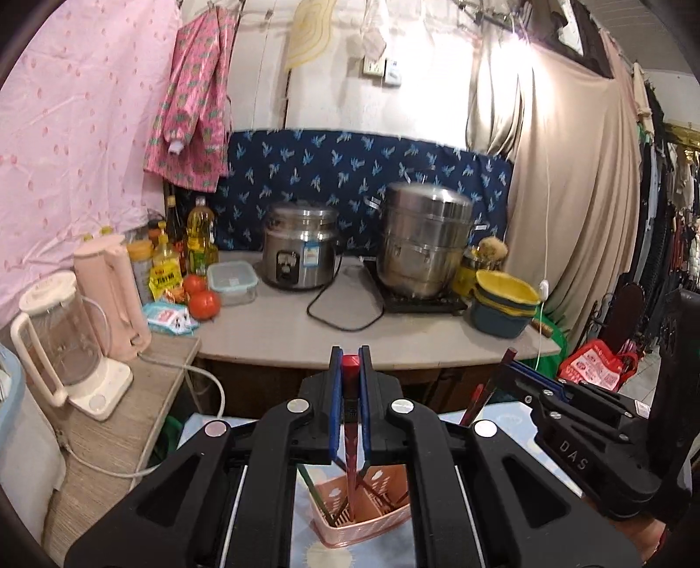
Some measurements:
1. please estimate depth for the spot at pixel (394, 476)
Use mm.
Roughly 293 millimetres
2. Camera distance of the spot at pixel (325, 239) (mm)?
Roughly 806 millimetres
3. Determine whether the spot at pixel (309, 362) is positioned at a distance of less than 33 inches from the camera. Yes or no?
Yes
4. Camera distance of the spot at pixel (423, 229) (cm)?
Roughly 70.0 centimetres
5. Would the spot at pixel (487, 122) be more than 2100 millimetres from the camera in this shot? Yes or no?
No
